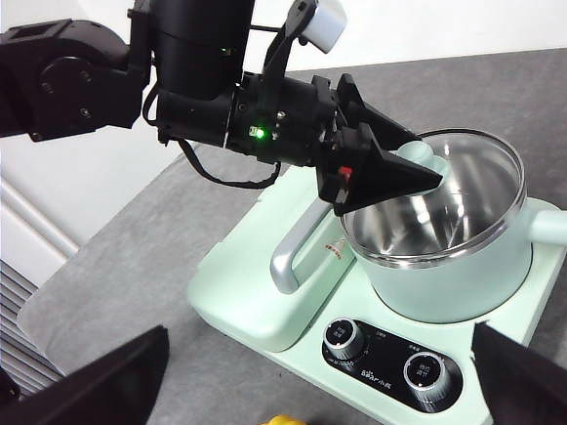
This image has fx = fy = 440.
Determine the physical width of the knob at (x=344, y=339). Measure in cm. 3.7 centimeters
